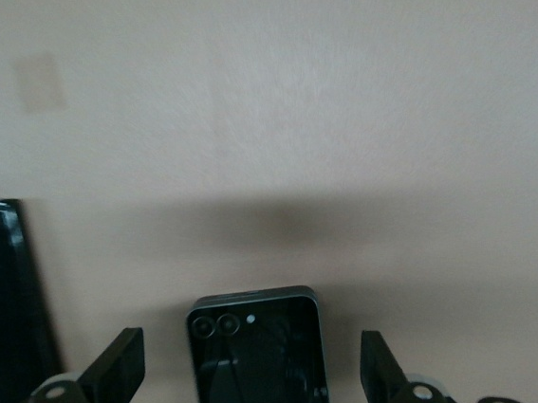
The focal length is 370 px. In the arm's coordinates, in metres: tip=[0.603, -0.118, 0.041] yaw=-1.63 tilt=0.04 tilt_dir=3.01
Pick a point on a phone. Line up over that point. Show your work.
Phone: at (255, 341)
Going straight down, the gripper lands at: (256, 313)
Offset right in the picture ≈ -0.001 m
Offset up in the picture ≈ -0.015 m
Picture right, in the arm's axes = (cos(yaw), sin(yaw)) = (cos(-1.63), sin(-1.63)) = (-0.059, -0.998)
Picture up, in the arm's axes = (-sin(yaw), cos(yaw)) = (0.998, -0.059)
Move = offset right × picture right + offset up × picture up = -0.001 × (-0.059, -0.998) + (-0.015) × (0.998, -0.059) = (-0.015, 0.002) m
New position = tip + move = (0.603, -0.118) + (-0.015, 0.002) = (0.588, -0.116) m
Length of the move = √((-0.015)² + 0.002²) = 0.015 m
Lined up to begin with (within 0.02 m)? 0.015 < 0.02, so yes
